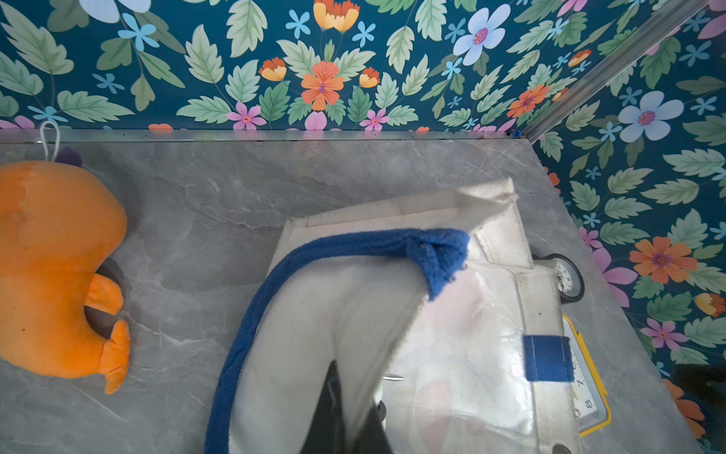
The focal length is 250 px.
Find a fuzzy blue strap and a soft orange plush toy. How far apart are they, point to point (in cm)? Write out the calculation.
Fuzzy blue strap: at (435, 248), depth ≈ 8.8 cm
Soft orange plush toy: at (61, 215), depth ≈ 24.2 cm
Gap across the image ≈ 30.7 cm
Depth gap = 24.2 − 8.8 = 15.4 cm
Straight-line distance = √(gap across the image² + depth gap²) = √(30.7² + 15.4²) = 34.3 cm
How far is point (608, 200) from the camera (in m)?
0.574
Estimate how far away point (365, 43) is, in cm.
37.7
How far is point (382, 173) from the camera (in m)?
0.479
